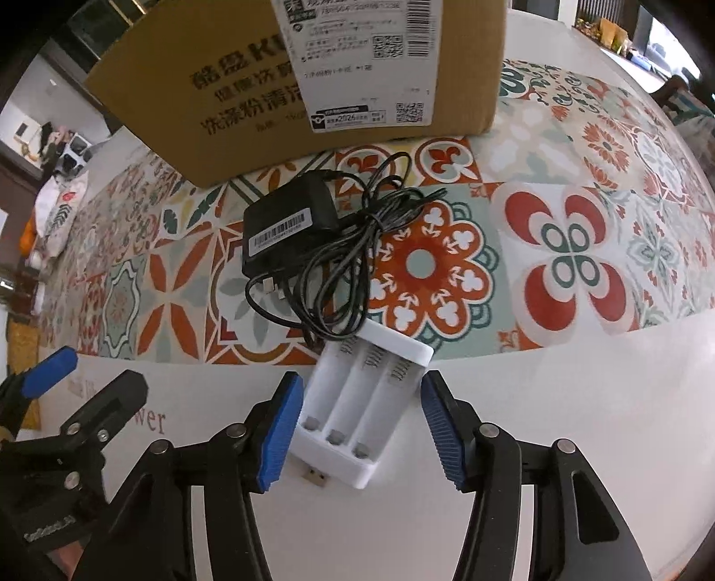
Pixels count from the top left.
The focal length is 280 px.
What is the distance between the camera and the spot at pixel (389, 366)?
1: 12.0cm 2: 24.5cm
1
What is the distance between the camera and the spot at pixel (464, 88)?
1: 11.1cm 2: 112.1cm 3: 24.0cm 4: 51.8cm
1
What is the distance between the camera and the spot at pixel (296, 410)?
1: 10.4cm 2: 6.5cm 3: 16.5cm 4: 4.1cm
1
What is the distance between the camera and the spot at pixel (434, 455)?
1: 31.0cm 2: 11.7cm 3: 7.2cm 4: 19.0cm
2
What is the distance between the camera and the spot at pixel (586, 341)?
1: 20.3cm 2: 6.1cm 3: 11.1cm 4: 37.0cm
3
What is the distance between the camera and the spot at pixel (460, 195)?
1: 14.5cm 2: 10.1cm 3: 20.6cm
1
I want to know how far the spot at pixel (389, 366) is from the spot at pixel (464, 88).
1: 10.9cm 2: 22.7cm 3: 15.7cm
3
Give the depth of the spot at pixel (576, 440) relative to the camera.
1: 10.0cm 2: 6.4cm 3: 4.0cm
1
